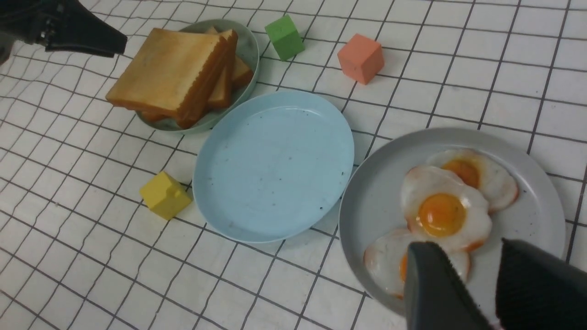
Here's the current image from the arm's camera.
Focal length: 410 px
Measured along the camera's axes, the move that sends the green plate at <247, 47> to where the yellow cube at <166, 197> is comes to 0.075 m to the left, 0.195 m down and 0.106 m back.
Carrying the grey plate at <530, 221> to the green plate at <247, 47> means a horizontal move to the left in the frame.
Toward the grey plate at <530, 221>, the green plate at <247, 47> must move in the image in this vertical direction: down.
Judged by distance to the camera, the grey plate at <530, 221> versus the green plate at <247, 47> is closer.
